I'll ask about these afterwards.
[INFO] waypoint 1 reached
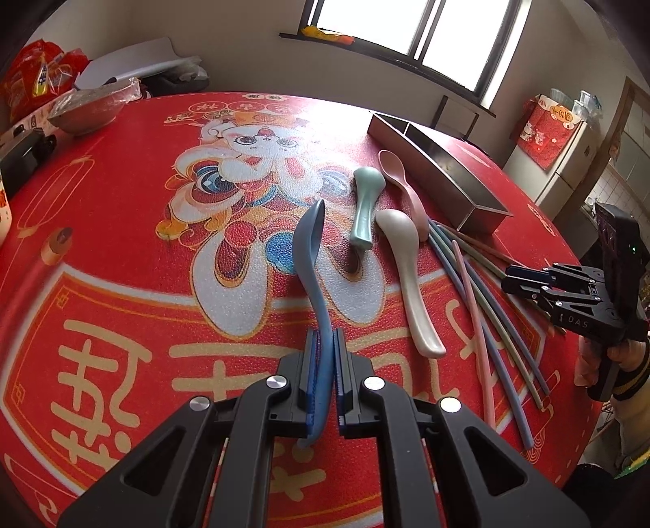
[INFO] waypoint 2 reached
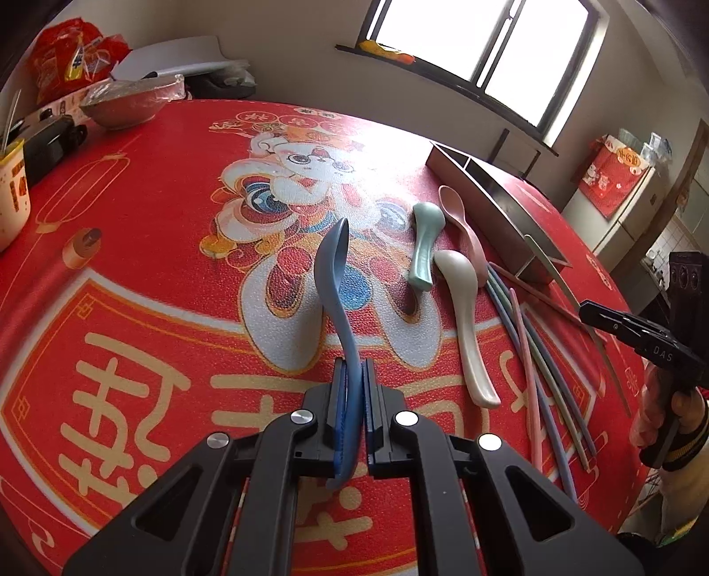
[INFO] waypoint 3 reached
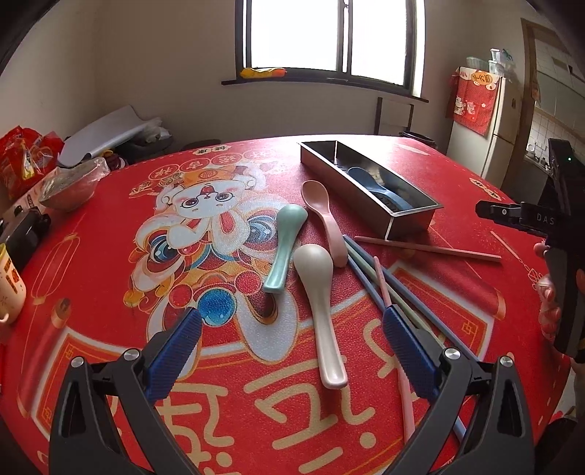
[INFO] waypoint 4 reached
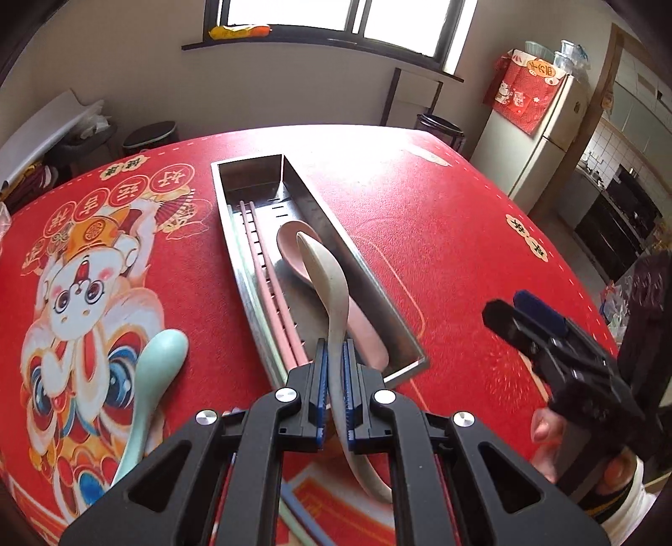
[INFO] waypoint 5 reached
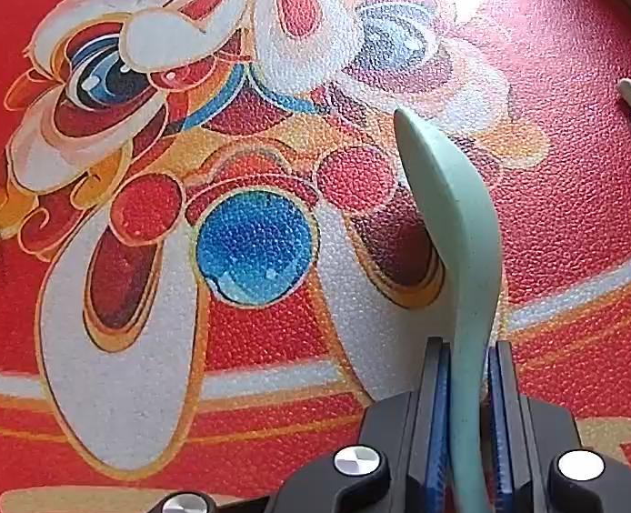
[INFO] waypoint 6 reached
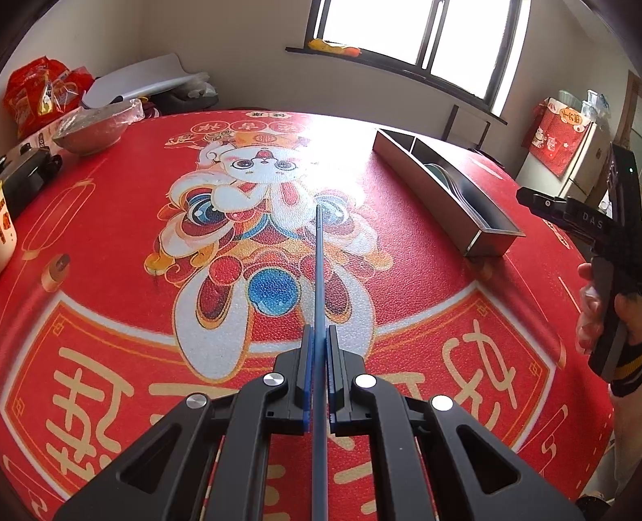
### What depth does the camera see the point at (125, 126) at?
About 307 mm.

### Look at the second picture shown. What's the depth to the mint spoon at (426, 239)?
About 229 mm.

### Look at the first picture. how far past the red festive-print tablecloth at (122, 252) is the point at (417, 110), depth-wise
About 1097 mm.

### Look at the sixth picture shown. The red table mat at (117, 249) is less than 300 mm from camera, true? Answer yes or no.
Yes.

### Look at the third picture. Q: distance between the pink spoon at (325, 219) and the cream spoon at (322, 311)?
About 108 mm.

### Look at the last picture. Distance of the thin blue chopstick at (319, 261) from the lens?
About 175 mm.

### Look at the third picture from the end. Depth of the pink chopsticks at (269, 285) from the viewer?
About 220 mm.

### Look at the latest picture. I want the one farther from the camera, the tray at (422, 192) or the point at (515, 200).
The point at (515, 200).

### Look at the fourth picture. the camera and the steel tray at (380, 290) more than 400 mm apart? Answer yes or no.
No.

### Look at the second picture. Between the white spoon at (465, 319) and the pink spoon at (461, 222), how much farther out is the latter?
About 87 mm.

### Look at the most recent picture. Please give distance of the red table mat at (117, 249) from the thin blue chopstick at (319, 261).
About 170 mm.

